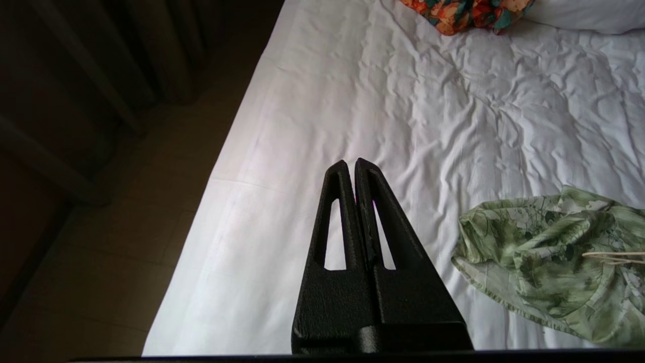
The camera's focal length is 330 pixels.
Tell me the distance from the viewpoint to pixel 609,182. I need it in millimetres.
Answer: Approximately 658 millimetres.
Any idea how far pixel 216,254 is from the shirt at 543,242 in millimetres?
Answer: Estimated: 552 millimetres.
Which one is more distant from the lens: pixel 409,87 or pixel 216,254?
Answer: That's pixel 409,87.
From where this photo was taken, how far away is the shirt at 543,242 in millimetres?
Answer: I'd say 545 millimetres.
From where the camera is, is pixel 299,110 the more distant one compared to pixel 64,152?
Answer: no
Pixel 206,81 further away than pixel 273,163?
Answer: yes
